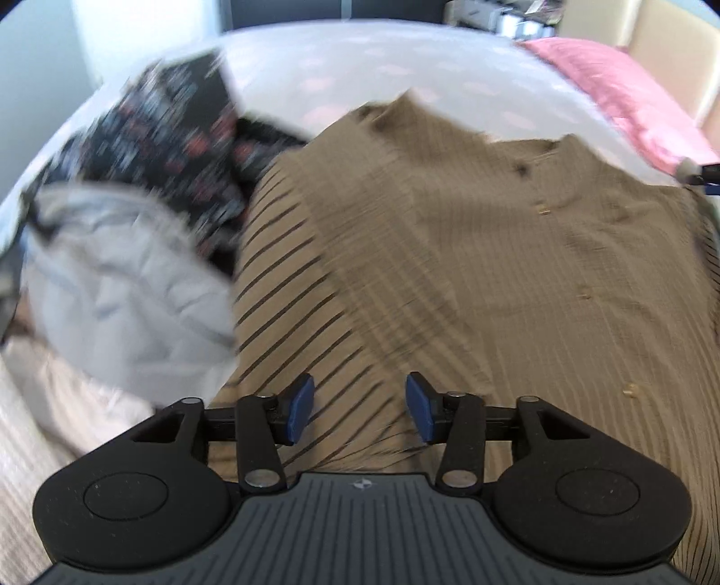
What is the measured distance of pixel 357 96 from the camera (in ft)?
1.561

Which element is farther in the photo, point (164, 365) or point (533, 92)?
point (533, 92)

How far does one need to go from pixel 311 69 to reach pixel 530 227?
547 mm

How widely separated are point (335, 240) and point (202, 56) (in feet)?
0.606

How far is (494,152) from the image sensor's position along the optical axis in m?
0.326

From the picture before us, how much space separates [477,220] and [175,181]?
0.868 ft

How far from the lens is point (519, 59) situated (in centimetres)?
79.9

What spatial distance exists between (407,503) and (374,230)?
180 millimetres

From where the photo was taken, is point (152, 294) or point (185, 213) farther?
point (185, 213)

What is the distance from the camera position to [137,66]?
74.3 centimetres

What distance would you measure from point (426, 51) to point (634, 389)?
875 millimetres

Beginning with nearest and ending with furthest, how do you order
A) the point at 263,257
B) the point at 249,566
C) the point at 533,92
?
the point at 249,566 → the point at 263,257 → the point at 533,92

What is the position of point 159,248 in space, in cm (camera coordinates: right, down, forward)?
(-13.1, -3.1, 18.4)

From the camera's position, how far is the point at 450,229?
266 millimetres

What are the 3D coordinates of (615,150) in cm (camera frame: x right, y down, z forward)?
(50.8, -29.5, 48.4)

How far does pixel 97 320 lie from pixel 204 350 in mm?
71

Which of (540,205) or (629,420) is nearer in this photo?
(629,420)

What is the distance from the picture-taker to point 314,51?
64.2 cm

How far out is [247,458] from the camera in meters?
0.064

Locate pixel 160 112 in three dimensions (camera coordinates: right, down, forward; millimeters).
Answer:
(-148, -134, 183)

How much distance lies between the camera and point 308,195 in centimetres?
20.9

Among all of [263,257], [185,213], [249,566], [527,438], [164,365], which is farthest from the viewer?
[185,213]

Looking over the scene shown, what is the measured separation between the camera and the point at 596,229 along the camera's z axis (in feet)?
0.984
